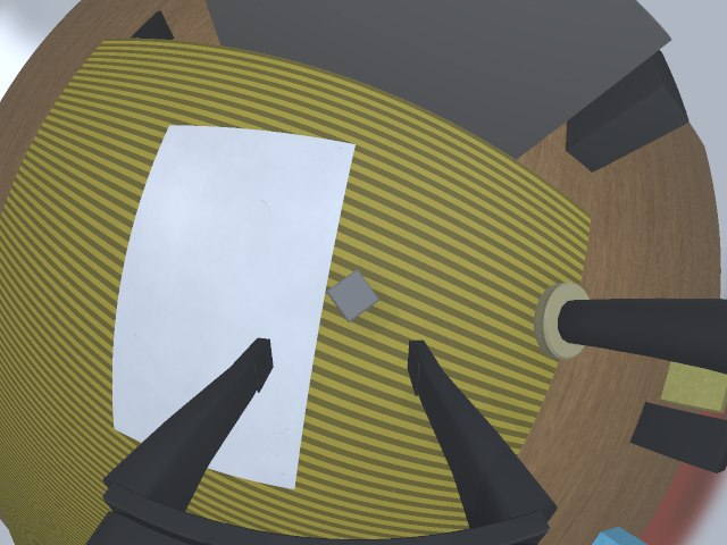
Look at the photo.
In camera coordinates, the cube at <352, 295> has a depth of 23 centimetres.
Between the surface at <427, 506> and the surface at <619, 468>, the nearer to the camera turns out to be the surface at <427, 506>.
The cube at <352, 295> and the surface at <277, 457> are 18 centimetres apart.
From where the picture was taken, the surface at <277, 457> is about 24 centimetres away.
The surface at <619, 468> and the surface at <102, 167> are 301 centimetres apart.
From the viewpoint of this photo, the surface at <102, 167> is 25 centimetres away.
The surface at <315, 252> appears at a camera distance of 27 centimetres.
